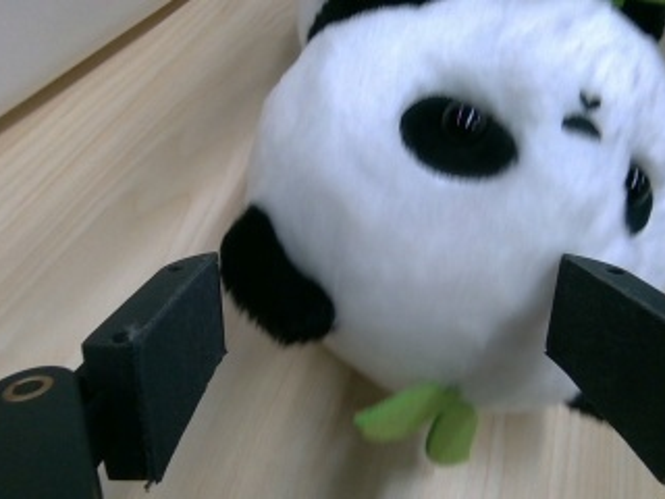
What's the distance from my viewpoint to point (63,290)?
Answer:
About 173 mm
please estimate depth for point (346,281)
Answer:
About 110 mm
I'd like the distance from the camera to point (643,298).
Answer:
About 67 mm
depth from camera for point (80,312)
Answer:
About 169 mm
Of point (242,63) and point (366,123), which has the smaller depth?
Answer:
Point (366,123)
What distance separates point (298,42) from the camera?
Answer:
About 267 mm
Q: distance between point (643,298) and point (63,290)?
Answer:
About 183 mm
